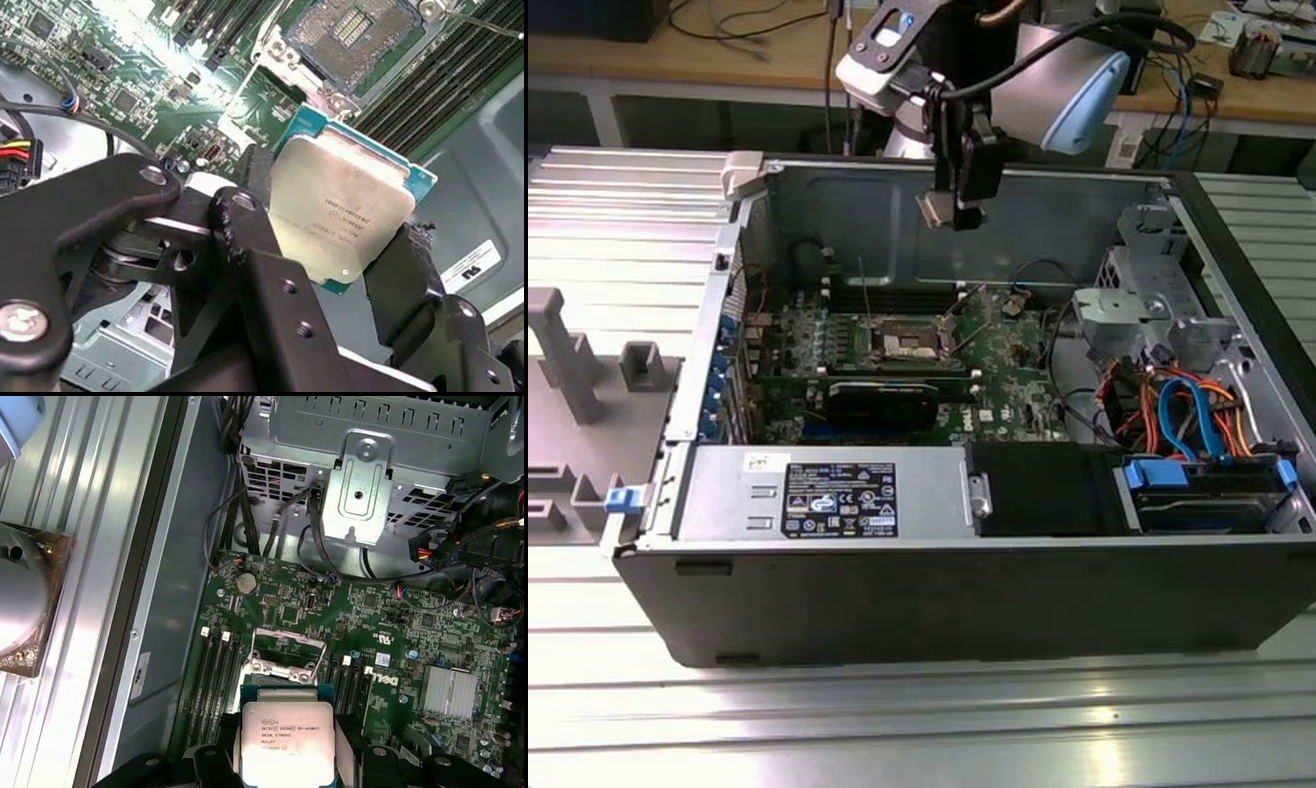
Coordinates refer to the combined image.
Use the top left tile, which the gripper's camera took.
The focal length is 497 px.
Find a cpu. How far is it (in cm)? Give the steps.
Position in the image: (342, 210)
Edge pixels: (271, 168), (391, 238)
Span in pixels = sqrt((391 - 271)^2 + (238 - 168)^2) = 139 px
Physical span ≈ 4.2 cm
Distance from the camera = focal length * physical span / span in pixels = 497 * 4.2 / 139 = 15.0 cm
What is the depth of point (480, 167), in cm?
26.8
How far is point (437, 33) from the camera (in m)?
0.273
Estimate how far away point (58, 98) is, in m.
0.304
